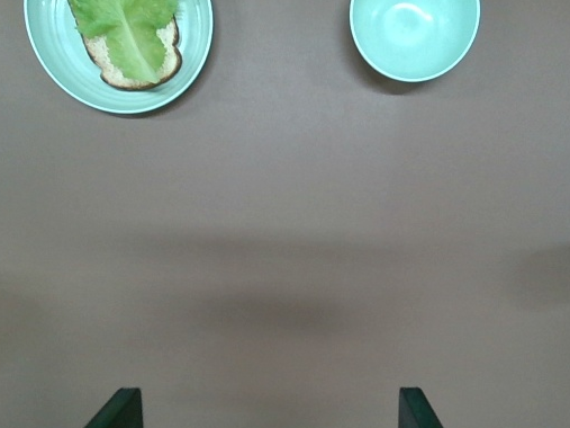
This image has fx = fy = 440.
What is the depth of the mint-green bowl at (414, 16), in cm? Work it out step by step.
Real span: about 13.6 cm
Opposite edges: (349, 20), (479, 20)
Span in pixels = 479 - 349 = 130 px
Distance = focal length * real span / span in pixels = 440 * 13.6 / 130 = 46.0 cm
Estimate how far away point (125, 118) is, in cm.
51.2
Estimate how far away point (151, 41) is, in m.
0.467
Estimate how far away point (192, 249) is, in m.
0.544
